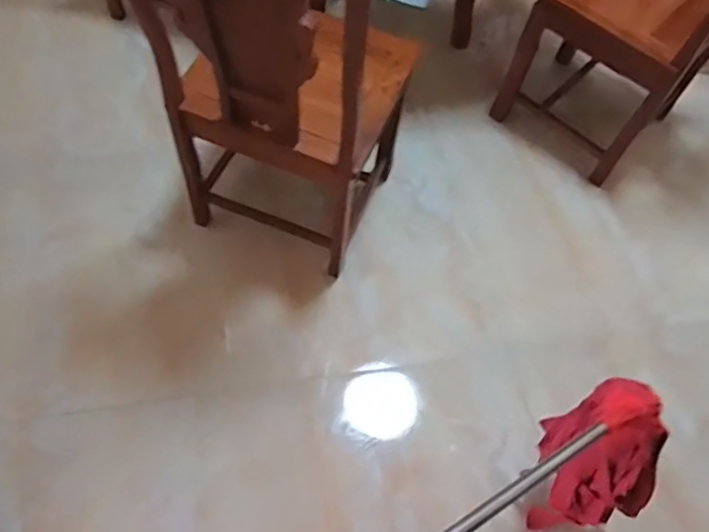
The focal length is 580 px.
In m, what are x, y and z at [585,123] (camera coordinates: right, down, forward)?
(0.772, -0.468, 2.046)

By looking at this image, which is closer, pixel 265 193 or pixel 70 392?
pixel 70 392

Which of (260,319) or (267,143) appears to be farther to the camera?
(260,319)

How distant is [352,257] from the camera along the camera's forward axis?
1627mm

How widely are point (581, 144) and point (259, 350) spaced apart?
4.117 feet

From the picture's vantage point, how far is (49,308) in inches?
57.52

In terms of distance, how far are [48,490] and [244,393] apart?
489mm

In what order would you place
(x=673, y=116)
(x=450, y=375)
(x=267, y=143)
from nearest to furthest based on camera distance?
(x=267, y=143) → (x=450, y=375) → (x=673, y=116)

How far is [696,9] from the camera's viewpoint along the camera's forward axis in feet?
5.225

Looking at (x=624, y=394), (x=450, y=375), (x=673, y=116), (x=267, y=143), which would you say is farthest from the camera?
(x=673, y=116)

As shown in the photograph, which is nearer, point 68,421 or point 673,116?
point 68,421

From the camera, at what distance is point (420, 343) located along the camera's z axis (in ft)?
4.971

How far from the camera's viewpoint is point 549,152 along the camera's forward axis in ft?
6.397

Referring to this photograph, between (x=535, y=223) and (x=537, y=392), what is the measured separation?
0.578 m

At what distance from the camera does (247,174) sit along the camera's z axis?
1.614m

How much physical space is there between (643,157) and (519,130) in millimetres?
500

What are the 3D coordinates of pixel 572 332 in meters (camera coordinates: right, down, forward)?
(0.555, 0.177, 1.498)

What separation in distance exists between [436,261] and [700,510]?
89.4 centimetres

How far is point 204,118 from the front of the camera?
128.1 cm

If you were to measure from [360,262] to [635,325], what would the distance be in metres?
0.766

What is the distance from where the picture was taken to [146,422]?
54.00 inches

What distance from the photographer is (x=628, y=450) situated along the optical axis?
3.076 ft

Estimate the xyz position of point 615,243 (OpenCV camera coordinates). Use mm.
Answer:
(774, -58, 1775)
